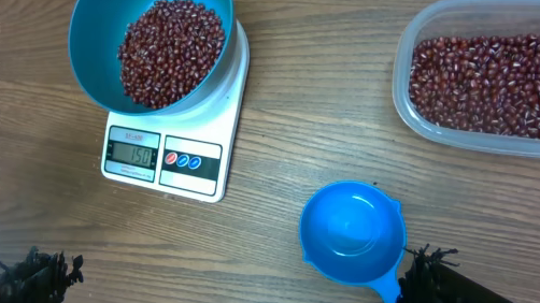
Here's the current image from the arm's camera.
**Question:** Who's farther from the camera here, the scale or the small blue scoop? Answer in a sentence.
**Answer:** The scale is farther.

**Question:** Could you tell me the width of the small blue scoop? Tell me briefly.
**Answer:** Somewhere near 0.087 meters.

